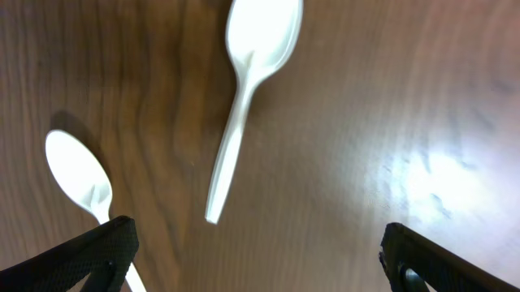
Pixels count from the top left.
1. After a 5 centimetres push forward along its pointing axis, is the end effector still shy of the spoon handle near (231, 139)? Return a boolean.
True
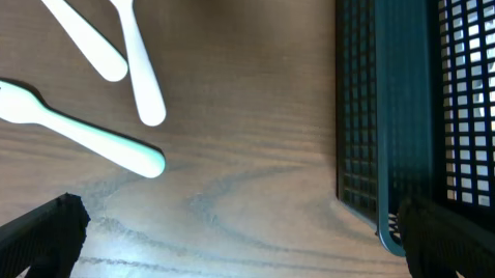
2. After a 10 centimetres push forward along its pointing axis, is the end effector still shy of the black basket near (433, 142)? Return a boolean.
True
